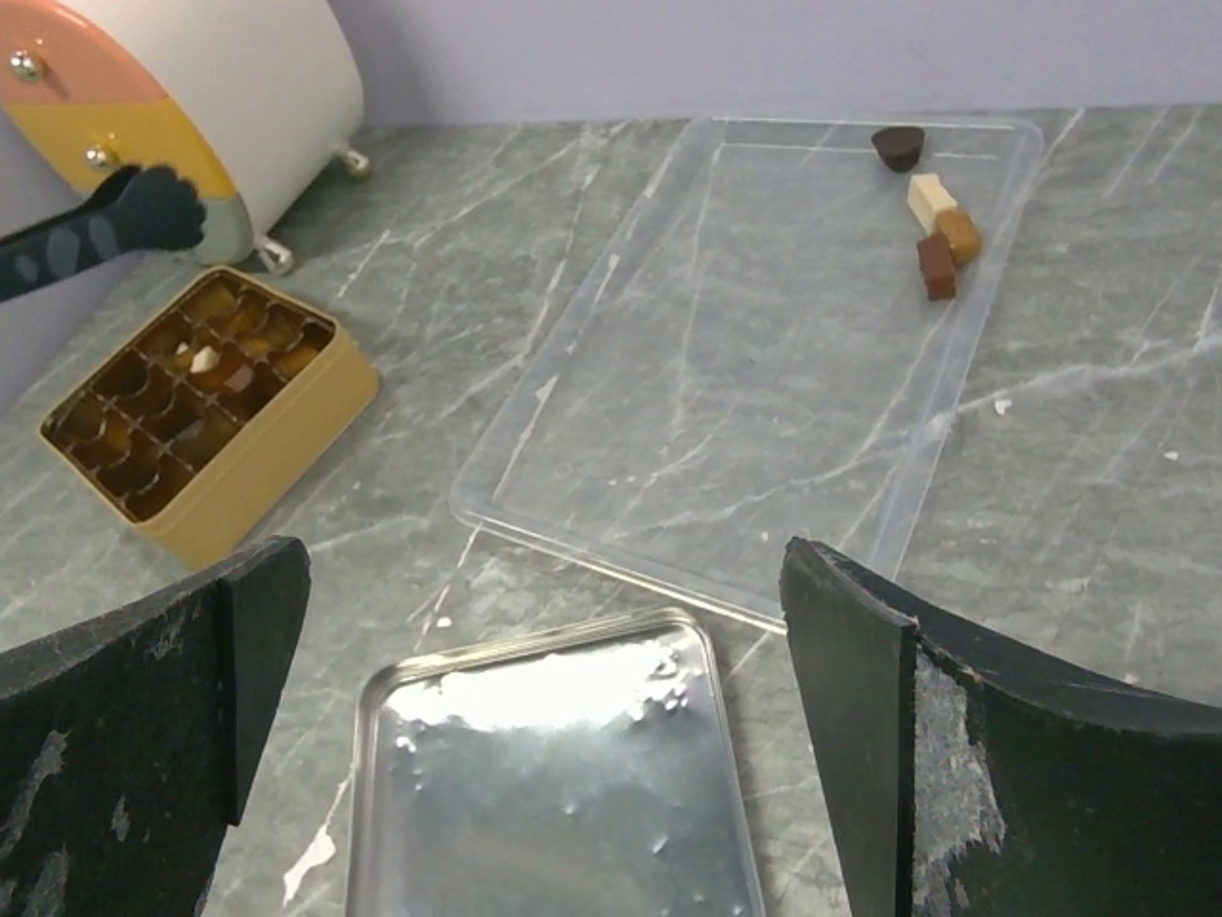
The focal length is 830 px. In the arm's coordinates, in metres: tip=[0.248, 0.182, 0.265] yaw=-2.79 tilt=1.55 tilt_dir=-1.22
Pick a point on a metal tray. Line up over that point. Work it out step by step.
Metal tray: at (550, 803)
Spot straight below the gripper: (758, 873)
Offset right in the image ≈ -0.090 m
Offset up in the image ≈ 0.036 m
Image right, in the arm's axes = (cos(yaw), sin(yaw)) = (cos(-2.79), sin(-2.79)) = (-0.939, -0.344)
Image up, in the arm's axes = (-sin(yaw), cos(yaw)) = (0.344, -0.939)
Move = offset right × image right + offset up × image up = -0.090 × (-0.939, -0.344) + 0.036 × (0.344, -0.939) = (0.097, -0.003) m
Target = tip + move = (0.248, 0.182) + (0.097, -0.003) = (0.345, 0.179) m
Length of the move = √(0.097² + (-0.003)²) = 0.097 m
Lined up already (within 0.02 m)? 0.097 ≥ 0.02, so no
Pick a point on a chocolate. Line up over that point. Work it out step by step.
Chocolate: at (938, 272)
Spot straight below the gripper: (758, 873)
Offset right in the image ≈ 0.146 m
Offset up in the image ≈ 0.297 m
Image right, in the arm's axes = (cos(yaw), sin(yaw)) = (cos(-2.79), sin(-2.79)) = (-0.939, -0.344)
Image up, in the arm's axes = (-sin(yaw), cos(yaw)) = (0.344, -0.939)
Move = offset right × image right + offset up × image up = 0.146 × (-0.939, -0.344) + 0.297 × (0.344, -0.939) = (-0.035, -0.329) m
Target = tip + move = (0.248, 0.182) + (-0.035, -0.329) = (0.213, -0.147) m
Length of the move = √((-0.035)² + (-0.329)²) = 0.331 m
Lined up already (within 0.02 m)? 0.331 ≥ 0.02, so no
